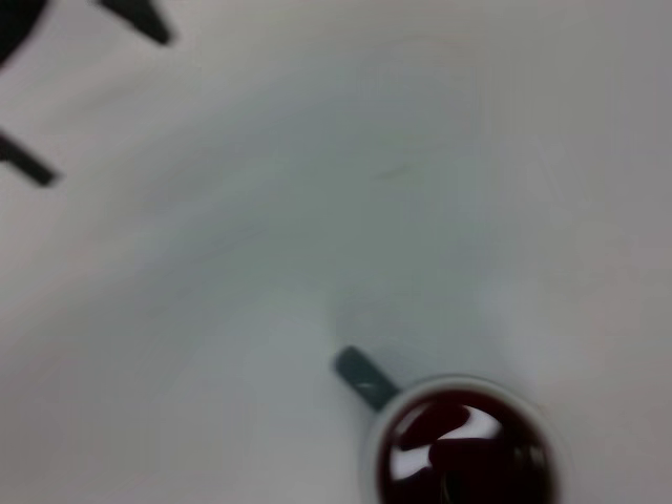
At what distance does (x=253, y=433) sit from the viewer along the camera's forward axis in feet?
1.148

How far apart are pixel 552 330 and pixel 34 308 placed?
304mm

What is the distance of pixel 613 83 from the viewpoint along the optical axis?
38.4cm

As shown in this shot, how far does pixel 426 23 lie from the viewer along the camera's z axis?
413mm

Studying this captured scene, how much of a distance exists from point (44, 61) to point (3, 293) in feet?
0.538

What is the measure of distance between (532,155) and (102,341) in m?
0.276

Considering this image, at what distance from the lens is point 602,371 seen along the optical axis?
0.336 m

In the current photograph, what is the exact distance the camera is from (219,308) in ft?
1.227

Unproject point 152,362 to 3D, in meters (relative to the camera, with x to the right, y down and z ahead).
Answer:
(-0.110, 0.063, 0.370)

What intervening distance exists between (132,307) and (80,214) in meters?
0.073

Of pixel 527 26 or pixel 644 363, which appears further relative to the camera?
pixel 527 26

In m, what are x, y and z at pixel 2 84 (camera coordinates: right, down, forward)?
(-0.234, -0.116, 0.441)

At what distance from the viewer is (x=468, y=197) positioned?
374 mm

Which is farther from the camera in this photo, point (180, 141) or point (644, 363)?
point (180, 141)

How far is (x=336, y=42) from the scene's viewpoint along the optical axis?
1.368 ft

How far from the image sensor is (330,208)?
0.384 meters

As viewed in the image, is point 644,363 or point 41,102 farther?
point 41,102
